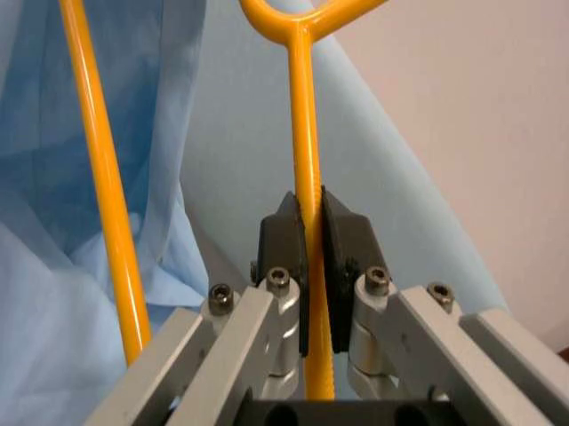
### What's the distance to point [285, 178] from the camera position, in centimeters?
56.3 cm

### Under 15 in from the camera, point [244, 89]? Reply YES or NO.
NO

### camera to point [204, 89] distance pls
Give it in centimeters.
57.2 cm

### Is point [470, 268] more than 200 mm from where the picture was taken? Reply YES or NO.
YES

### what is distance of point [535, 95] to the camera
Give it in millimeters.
481 mm

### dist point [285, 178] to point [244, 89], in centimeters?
15.2 cm

